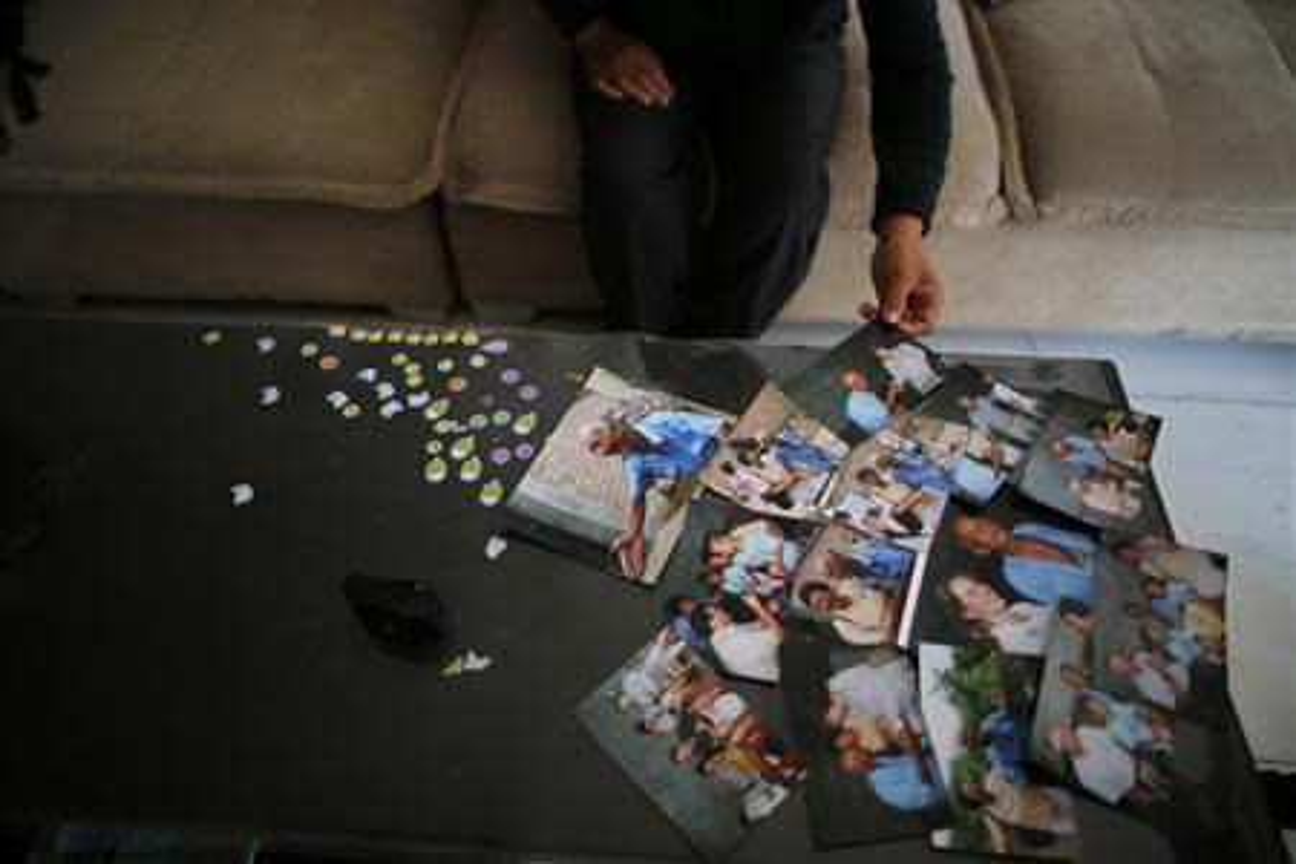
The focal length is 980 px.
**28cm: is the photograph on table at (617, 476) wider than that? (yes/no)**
no

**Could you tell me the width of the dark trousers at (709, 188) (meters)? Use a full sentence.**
The real width of the dark trousers at (709, 188) is roughly 0.421m.

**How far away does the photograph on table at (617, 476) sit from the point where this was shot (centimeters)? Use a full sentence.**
In this image, the depth of the photograph on table at (617, 476) is roughly 88.6cm.

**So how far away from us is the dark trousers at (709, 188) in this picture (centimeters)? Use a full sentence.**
The dark trousers at (709, 188) sits 124.6cm from the camera.

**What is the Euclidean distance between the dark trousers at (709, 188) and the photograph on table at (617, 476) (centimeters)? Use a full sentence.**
Measured point to point, the dark trousers at (709, 188) and the photograph on table at (617, 476) are 51.2cm apart.

